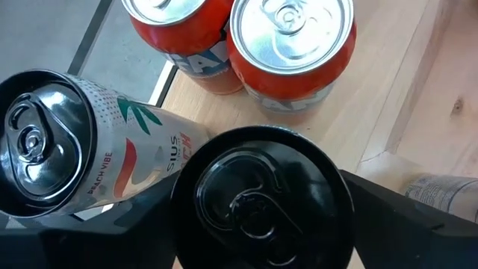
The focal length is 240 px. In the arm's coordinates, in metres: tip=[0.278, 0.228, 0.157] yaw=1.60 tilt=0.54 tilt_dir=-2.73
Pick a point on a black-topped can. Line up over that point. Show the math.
Black-topped can: pixel (261, 198)
Going straight down, the gripper lands at: (263, 178)
Error right in the picture: about 0.003 m
Error up in the picture: about -0.006 m
Picture right, in the arm's axes = (cos(yaw), sin(yaw)) = (cos(1.60), sin(1.60)) = (-0.029, 1.000)
Picture up, in the arm's axes = (-sin(yaw), cos(yaw)) = (-1.000, -0.029)
Move = error right * picture right + error up * picture up = 0.003 * (-0.029, 1.000) + (-0.006) * (-1.000, -0.029) = (0.006, 0.003) m
Target = tip + move = (0.278, 0.228) + (0.006, 0.003) = (0.284, 0.231) m
Distance to move = sqrt(0.006^2 + 0.003^2) = 0.007 m
Lined up already (within 0.02 m)? 0.007 < 0.02, so yes
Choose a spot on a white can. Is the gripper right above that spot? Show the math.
White can: pixel (51, 149)
Going straight down, the gripper lands at: (263, 178)
Error right in the picture: about -0.071 m
Error up in the picture: about 0.011 m
Picture right, in the arm's axes = (cos(yaw), sin(yaw)) = (cos(1.60), sin(1.60)) = (-0.029, 1.000)
Picture up, in the arm's axes = (-sin(yaw), cos(yaw)) = (-1.000, -0.029)
Move = error right * picture right + error up * picture up = -0.071 * (-0.029, 1.000) + 0.011 * (-1.000, -0.029) = (-0.009, -0.071) m
Target = tip + move = (0.278, 0.228) + (-0.009, -0.071) = (0.269, 0.157) m
Distance to move = sqrt((-0.009)^2 + (-0.071)^2) = 0.072 m
Lined up (within 0.02 m)? 0.072 >= 0.02, so no
